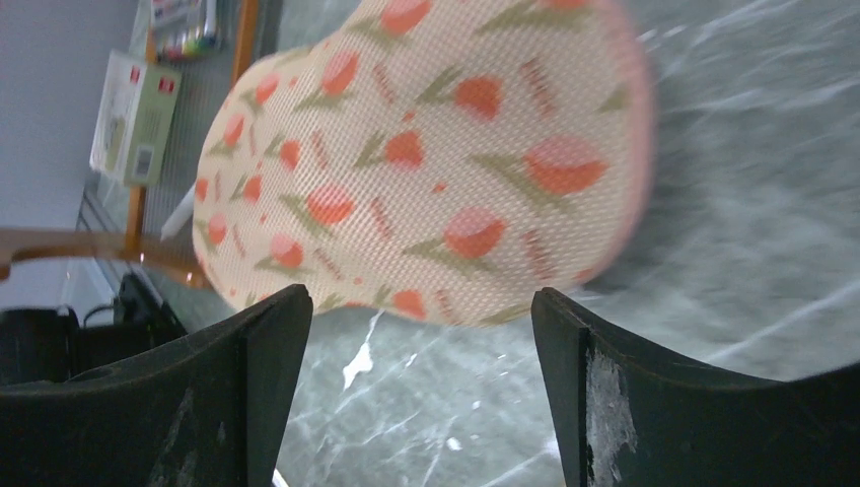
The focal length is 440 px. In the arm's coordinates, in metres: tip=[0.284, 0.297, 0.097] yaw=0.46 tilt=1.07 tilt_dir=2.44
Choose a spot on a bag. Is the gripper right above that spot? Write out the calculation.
Bag: pixel (426, 152)
Spot straight below the gripper: (487, 291)
Error right in the image ~ -0.028 m
Error up in the image ~ 0.062 m
Image right, in the arm's axes = (cos(yaw), sin(yaw)) = (cos(0.46), sin(0.46)) = (0.896, 0.444)
Image up, in the arm's axes = (-sin(yaw), cos(yaw)) = (-0.444, 0.896)
Move = error right * image right + error up * image up = -0.028 * (0.896, 0.444) + 0.062 * (-0.444, 0.896) = (-0.053, 0.043) m
Goal = tip + move = (0.284, 0.297) + (-0.053, 0.043) = (0.231, 0.340) m
Length of the move = sqrt((-0.053)**2 + 0.043**2) = 0.068 m
Lined up (within 0.02 m)? 0.068 >= 0.02, so no
